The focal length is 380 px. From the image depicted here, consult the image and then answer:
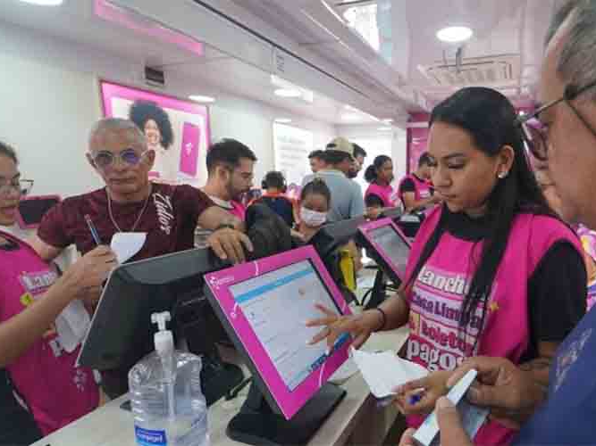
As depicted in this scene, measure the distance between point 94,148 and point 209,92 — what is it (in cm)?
310

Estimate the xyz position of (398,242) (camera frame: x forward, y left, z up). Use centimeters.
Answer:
(176, -46, -9)

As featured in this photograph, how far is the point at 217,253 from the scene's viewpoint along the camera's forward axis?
92cm

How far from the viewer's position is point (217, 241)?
939 millimetres

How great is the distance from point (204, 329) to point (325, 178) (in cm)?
223

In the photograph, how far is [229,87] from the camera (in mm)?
4467

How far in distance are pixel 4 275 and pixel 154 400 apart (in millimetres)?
606

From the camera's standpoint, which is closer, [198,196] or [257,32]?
[198,196]

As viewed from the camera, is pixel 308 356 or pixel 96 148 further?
pixel 96 148

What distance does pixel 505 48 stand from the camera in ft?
11.1

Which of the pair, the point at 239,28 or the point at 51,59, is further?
the point at 51,59

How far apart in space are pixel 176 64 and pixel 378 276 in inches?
111

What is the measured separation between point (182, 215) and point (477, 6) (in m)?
2.24

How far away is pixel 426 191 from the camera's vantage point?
4.13m

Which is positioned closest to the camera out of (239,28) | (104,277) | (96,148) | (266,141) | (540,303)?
(540,303)

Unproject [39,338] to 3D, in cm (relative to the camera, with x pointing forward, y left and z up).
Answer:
(103, 70, -31)

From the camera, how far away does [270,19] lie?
240 centimetres

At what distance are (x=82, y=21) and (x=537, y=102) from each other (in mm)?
2795

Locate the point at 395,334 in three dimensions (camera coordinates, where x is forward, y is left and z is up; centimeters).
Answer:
(143, -36, -42)

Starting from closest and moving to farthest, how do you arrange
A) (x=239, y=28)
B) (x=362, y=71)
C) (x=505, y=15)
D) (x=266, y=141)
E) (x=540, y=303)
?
(x=540, y=303)
(x=239, y=28)
(x=505, y=15)
(x=362, y=71)
(x=266, y=141)

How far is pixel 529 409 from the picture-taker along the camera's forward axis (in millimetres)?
704

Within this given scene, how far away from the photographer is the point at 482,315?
2.77 ft

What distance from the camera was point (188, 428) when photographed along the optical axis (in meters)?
0.74
